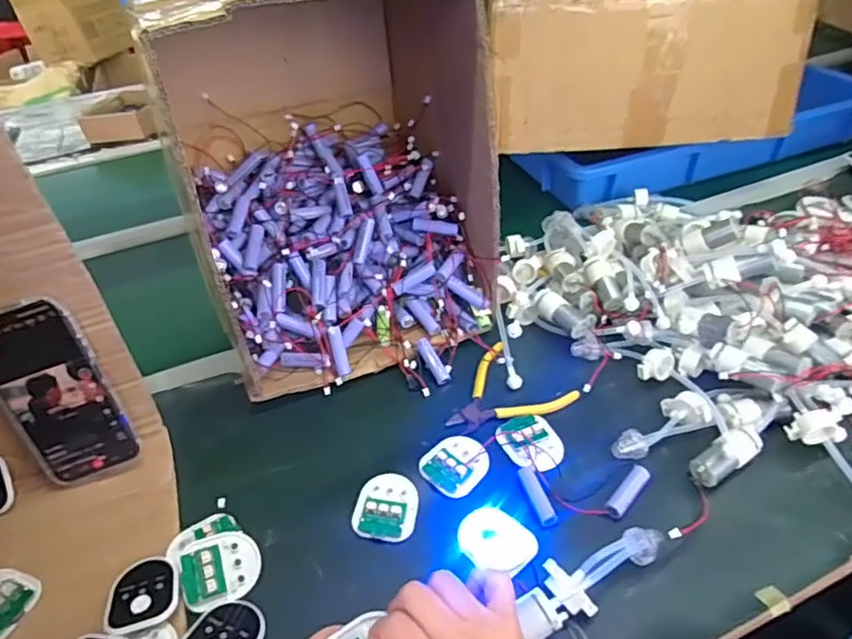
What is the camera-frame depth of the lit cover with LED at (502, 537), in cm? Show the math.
Edge pixels: (463, 518), (525, 566)
True span across the line of sight ≈ 6.1 cm
Apparent span = √((525 - 463)² + (566 - 518)²) = 78 px
Focal length ≈ 600 px
Distance = focal length × true span / apparent span = 600 × 6.1 / 78 = 46.9 cm
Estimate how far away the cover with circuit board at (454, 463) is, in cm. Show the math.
Edge pixels: (479, 442), (434, 488)
True span across the line of sight ≈ 5.7 cm
Apparent span = √((479 - 434)² + (488 - 442)²) = 64 px
Distance = focal length × true span / apparent span = 600 × 5.7 / 64 = 53.4 cm
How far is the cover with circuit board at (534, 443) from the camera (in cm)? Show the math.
Edge pixels: (511, 418), (551, 469)
True span across the line of sight ≈ 5.8 cm
Apparent span = √((551 - 511)² + (469 - 418)²) = 65 px
Distance = focal length × true span / apparent span = 600 × 5.8 / 65 = 53.5 cm
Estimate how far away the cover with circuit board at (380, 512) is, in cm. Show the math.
Edge pixels: (386, 472), (386, 543)
True span across the line of sight ≈ 5.8 cm
Apparent span = 543 - 472 = 71 px
Distance = focal length × true span / apparent span = 600 × 5.8 / 71 = 49.0 cm
